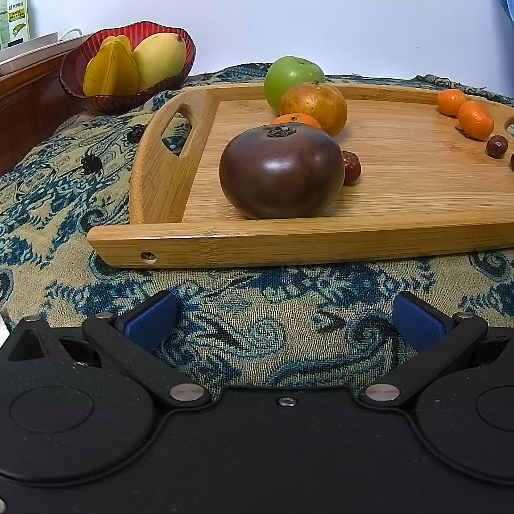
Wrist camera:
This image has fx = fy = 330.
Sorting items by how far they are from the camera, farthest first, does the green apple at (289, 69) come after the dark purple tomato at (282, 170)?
no
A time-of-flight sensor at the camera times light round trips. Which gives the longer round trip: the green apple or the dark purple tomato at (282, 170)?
the green apple
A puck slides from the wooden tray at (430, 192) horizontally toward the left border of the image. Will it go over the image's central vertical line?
yes
